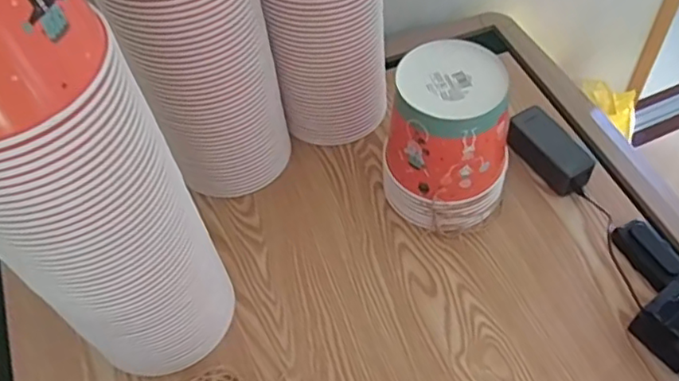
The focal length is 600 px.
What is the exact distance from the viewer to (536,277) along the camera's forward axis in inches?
29.38

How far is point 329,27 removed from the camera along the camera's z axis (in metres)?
0.767

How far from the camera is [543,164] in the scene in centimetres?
82.5

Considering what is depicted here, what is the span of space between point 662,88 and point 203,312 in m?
1.953

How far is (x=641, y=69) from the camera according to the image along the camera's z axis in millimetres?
1487

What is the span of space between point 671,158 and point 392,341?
1541 mm

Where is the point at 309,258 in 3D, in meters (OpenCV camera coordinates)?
(-0.037, 0.088, 0.786)

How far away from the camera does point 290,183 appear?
869 mm

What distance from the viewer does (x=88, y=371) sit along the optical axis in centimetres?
72.4

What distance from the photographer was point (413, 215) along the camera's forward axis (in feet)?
2.668

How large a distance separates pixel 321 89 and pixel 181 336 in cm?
37.4

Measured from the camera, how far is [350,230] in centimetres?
81.0

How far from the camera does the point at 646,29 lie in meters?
1.388

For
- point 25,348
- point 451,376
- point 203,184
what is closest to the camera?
point 451,376

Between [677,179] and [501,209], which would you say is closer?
[501,209]

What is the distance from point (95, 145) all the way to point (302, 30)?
14.52 inches

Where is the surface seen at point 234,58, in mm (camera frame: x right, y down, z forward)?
(-115, -147, 710)

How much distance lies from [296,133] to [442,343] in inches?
14.91

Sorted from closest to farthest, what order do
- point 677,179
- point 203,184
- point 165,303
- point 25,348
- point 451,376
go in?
point 165,303 < point 451,376 < point 25,348 < point 203,184 < point 677,179

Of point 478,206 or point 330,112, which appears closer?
point 478,206

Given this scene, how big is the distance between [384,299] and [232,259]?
0.666 feet

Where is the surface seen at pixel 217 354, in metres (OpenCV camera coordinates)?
(-0.141, 0.193, 0.718)

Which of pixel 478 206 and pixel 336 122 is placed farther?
pixel 336 122
